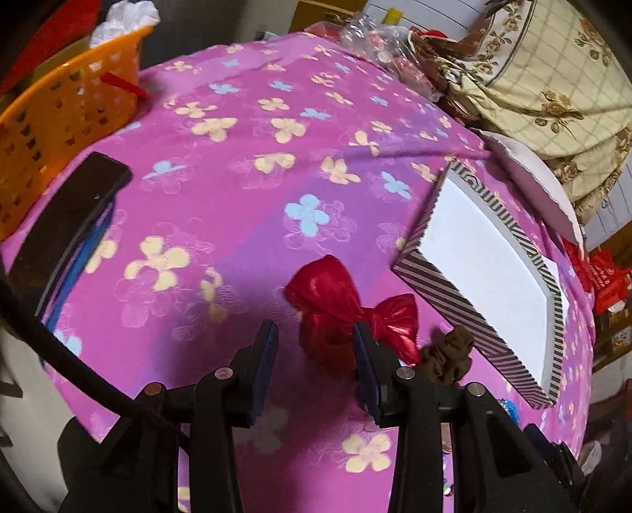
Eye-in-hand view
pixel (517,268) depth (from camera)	11.4 inches
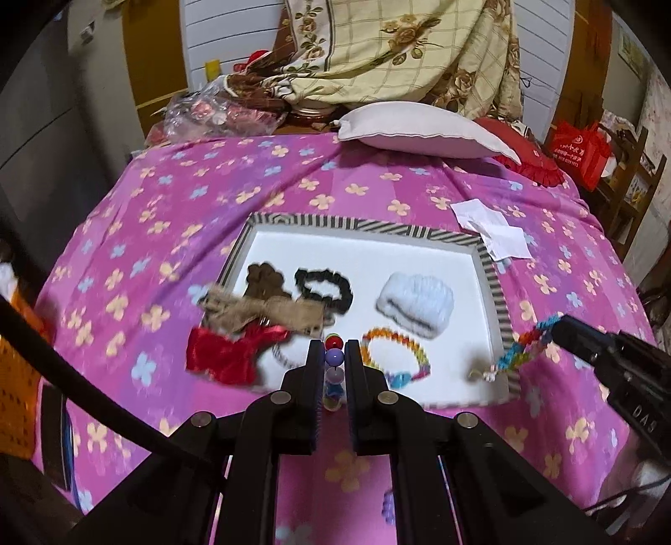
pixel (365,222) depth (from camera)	13.0 inches
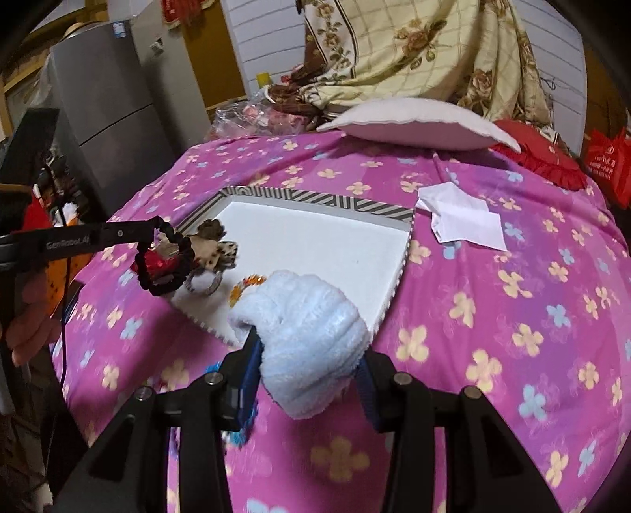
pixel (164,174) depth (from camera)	28.9 inches
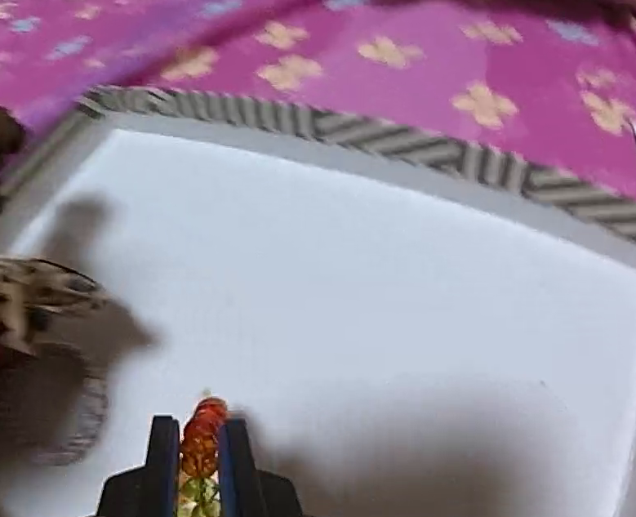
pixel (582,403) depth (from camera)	6.6 inches
